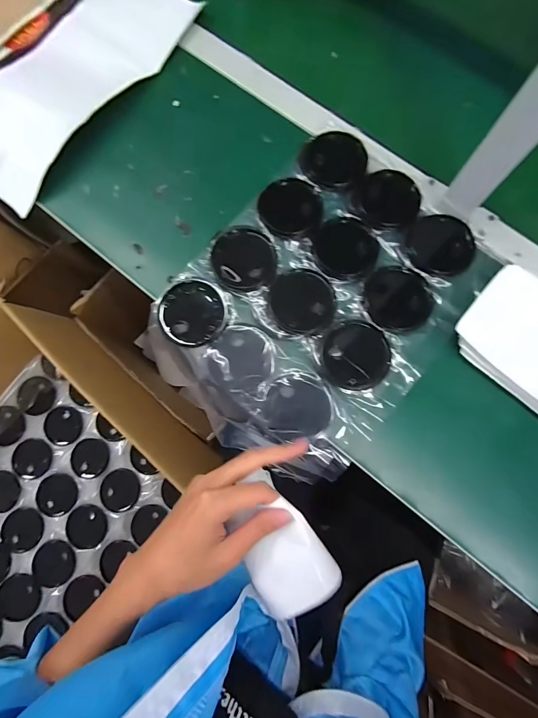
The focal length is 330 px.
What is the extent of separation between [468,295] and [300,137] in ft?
0.967

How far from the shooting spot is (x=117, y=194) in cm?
42.0

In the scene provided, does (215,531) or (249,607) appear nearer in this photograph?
(215,531)

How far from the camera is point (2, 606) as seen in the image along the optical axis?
1.998 feet

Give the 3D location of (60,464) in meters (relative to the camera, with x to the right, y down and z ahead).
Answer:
(-0.412, 0.208, 0.657)

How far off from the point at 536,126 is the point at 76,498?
2.773 feet

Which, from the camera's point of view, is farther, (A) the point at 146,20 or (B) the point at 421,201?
(A) the point at 146,20

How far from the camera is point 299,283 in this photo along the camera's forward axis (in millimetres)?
386

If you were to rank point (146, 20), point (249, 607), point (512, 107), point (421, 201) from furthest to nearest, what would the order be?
point (146, 20)
point (421, 201)
point (249, 607)
point (512, 107)

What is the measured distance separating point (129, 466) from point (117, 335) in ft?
1.118

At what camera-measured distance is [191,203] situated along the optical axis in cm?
41.8

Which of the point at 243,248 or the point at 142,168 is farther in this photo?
the point at 142,168

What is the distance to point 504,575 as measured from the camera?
0.513 meters

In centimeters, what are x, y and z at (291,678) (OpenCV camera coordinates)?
(2.3, 33.4, 34.9)

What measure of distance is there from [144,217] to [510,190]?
0.719 metres

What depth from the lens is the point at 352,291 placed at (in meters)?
0.386

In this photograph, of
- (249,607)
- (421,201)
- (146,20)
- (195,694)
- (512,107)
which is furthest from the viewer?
(146,20)

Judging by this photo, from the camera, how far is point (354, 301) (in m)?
0.384

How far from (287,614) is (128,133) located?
0.588m

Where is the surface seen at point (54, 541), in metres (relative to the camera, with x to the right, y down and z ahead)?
(-0.407, 0.345, 0.631)

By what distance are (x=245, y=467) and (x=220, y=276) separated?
0.215m

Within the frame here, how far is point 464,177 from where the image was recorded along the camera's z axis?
1.154ft

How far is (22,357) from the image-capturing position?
0.651 meters
